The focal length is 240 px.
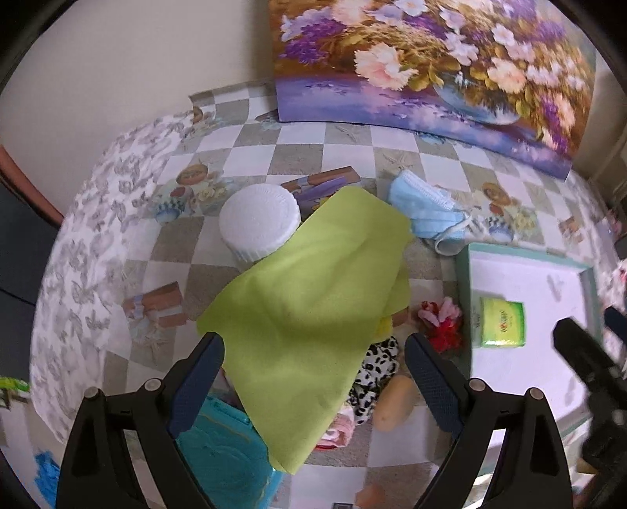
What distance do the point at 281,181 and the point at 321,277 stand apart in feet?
0.581

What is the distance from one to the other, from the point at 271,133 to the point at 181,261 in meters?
0.220

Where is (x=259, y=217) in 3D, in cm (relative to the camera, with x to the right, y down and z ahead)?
(-3.1, -3.0, 13.5)

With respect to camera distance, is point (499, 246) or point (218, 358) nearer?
point (218, 358)

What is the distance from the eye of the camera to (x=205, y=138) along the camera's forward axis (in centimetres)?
32.2

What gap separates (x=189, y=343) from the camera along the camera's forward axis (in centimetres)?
20.8

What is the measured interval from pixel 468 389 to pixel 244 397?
0.117 meters

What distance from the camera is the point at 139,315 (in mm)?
220

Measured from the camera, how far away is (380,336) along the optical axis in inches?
5.51

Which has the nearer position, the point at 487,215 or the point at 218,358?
the point at 218,358

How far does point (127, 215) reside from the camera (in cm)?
27.7

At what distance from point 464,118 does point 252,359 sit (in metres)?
0.408

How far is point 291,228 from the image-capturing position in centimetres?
13.2

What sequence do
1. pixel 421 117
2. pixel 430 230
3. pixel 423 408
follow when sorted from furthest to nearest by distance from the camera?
1. pixel 421 117
2. pixel 430 230
3. pixel 423 408

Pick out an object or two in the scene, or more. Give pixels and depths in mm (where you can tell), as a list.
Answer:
- green packet [501,320]: 169 mm
- lime-green cloth [313,281]: 138 mm
- white tray [528,270]
- white ribbed cap [258,219]: 134 mm
- bench [423,145]: 286 mm
- black-and-white spotted fabric [372,375]: 148 mm

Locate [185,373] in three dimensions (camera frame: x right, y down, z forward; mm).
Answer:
(-47, 39, 74)

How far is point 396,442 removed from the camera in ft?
0.539

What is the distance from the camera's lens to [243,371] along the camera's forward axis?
13.0 cm
